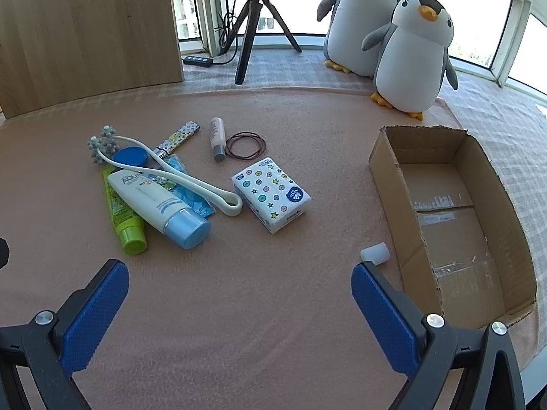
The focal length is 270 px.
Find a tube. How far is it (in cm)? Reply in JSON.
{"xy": [155, 204], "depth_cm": 26.8}
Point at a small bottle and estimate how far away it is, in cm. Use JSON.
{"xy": [217, 124], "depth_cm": 36.8}
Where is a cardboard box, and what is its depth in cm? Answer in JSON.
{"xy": [463, 237], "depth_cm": 24.3}
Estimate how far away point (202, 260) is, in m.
0.27
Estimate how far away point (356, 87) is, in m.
0.44
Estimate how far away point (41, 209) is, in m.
0.32
